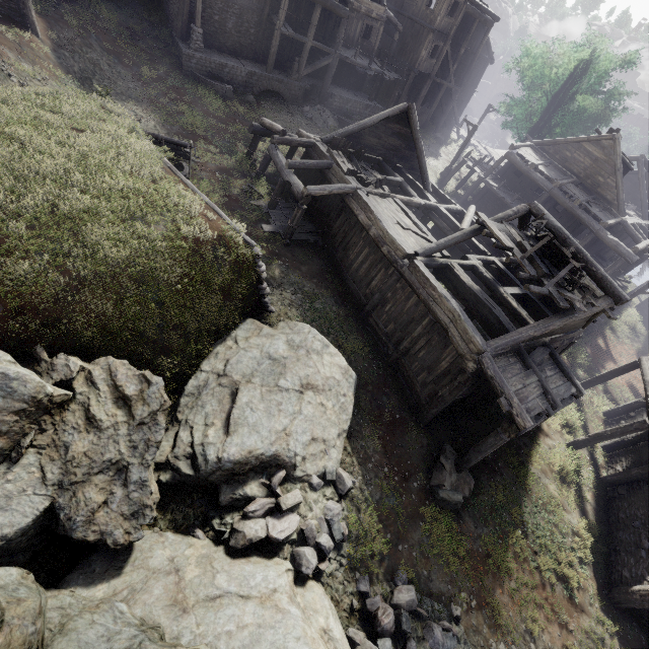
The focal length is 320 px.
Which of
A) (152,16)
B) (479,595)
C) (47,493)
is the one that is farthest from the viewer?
(152,16)

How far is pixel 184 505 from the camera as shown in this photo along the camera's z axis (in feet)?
25.7

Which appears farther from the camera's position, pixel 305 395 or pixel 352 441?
pixel 352 441

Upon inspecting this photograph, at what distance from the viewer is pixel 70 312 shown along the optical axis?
23.2 ft

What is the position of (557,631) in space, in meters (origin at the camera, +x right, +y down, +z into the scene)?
(7.00, 9.23, 9.77)

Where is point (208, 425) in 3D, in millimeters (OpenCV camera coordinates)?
(-3027, 2631, 8461)

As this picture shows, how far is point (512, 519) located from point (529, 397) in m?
4.54

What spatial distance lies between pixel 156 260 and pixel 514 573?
14132mm

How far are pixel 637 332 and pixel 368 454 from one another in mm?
29402

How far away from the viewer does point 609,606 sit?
35.8ft

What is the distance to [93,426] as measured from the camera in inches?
255

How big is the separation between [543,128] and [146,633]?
4388 centimetres

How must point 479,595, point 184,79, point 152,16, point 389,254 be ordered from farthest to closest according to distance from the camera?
point 152,16 > point 184,79 > point 389,254 > point 479,595

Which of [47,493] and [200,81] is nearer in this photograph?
[47,493]

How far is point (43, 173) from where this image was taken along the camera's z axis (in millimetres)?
7820

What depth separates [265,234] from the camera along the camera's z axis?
15273 mm

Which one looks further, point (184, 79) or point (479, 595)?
point (184, 79)

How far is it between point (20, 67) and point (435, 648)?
2386 cm

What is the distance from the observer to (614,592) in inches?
436

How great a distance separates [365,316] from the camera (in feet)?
47.4

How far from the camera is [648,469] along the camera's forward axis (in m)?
13.3

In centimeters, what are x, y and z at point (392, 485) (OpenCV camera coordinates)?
(220, 517, 1044)

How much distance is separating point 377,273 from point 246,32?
20914 millimetres
